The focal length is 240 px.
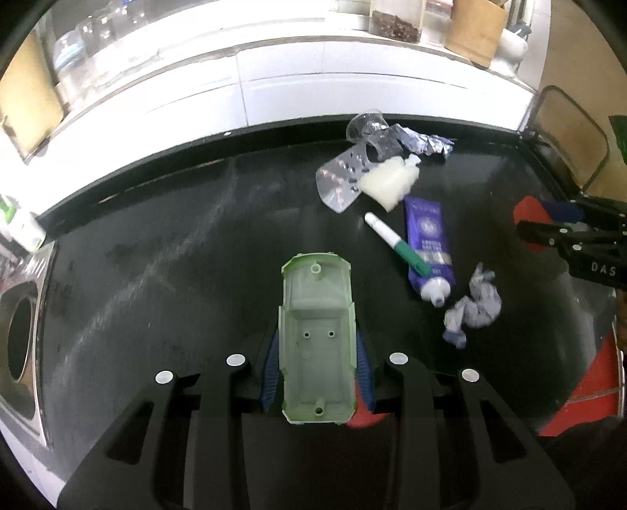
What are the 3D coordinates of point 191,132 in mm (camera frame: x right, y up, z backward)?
(-184, 183, -293)

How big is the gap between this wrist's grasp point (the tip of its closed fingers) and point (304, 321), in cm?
2.6

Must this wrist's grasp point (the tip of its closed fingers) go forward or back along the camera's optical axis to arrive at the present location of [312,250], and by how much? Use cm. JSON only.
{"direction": "forward", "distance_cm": 12.5}

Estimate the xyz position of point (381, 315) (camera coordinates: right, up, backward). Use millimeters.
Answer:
(64, -58, -221)

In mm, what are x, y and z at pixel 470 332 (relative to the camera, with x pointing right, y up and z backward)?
(167, -82, -208)

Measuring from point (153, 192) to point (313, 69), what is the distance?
0.300 meters

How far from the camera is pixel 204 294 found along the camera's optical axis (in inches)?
9.03

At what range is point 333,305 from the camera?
10.6 centimetres

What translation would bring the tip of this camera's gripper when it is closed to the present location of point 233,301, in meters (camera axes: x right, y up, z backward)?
(-0.080, -0.012, -0.097)

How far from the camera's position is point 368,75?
27.6cm

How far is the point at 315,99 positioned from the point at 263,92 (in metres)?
0.078

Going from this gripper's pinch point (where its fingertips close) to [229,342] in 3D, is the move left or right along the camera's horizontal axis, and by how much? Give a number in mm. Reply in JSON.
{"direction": "left", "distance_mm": 80}

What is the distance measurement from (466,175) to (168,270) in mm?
458

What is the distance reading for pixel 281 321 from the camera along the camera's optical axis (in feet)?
0.340

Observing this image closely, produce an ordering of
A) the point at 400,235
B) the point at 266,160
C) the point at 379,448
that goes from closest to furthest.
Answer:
the point at 379,448 → the point at 400,235 → the point at 266,160

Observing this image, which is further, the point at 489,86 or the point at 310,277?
the point at 489,86

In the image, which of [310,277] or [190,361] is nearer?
[310,277]

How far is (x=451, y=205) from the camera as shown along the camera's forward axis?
0.966 feet

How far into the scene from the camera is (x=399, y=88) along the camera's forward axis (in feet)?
0.985

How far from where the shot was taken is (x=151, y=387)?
58 millimetres

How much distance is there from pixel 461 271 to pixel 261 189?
268mm

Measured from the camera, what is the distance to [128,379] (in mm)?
176

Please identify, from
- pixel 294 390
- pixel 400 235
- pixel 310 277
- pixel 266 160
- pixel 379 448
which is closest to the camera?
pixel 294 390

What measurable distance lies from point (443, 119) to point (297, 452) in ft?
1.751

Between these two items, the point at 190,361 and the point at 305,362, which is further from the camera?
the point at 190,361

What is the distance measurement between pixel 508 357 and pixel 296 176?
353mm

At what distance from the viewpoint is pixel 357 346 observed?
0.318 feet
